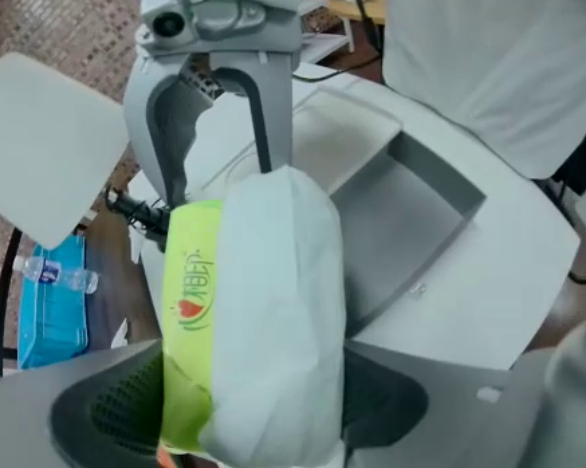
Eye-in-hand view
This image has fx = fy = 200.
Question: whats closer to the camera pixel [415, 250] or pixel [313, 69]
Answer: pixel [415, 250]

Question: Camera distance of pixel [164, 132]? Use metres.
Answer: 0.112

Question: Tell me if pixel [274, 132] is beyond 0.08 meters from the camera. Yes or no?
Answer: Yes

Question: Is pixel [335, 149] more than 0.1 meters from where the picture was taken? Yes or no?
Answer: Yes

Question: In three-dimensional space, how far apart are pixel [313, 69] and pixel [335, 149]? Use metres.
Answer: 0.389

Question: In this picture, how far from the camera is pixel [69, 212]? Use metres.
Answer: 0.116

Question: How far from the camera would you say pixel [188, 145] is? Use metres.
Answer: 0.136

